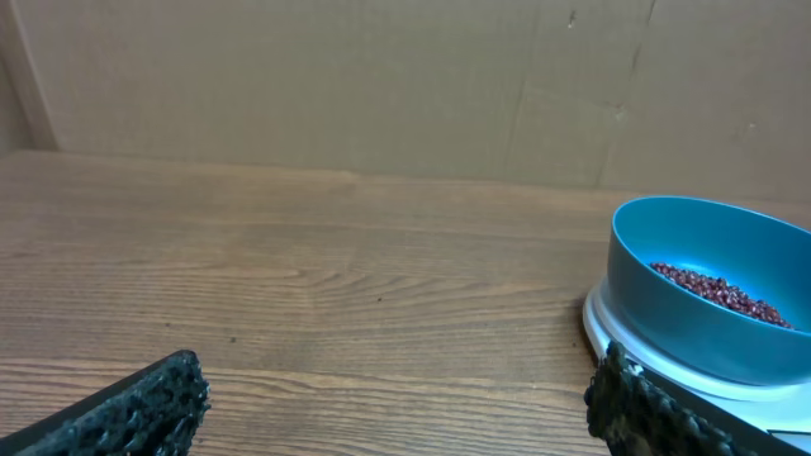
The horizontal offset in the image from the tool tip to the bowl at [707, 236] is twenty-six centimetres right.
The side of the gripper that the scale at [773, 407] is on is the right.
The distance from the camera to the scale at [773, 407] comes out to twenty-seven centimetres.
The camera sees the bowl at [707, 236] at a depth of thirty-six centimetres.
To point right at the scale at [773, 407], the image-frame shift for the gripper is down.
